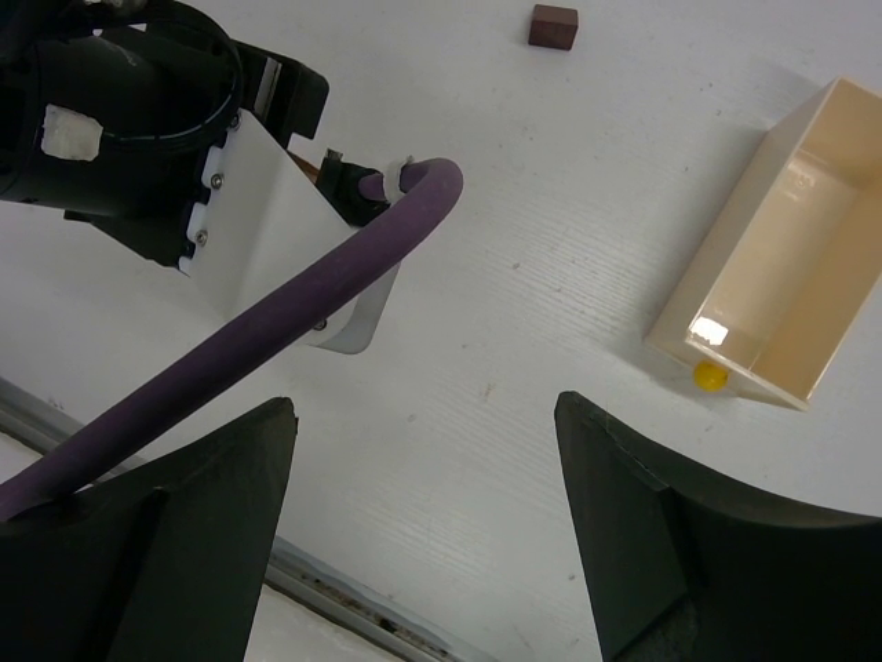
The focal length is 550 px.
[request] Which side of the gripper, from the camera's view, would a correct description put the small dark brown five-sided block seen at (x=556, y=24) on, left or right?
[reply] Right
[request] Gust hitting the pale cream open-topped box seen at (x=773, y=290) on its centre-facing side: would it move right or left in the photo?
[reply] Right
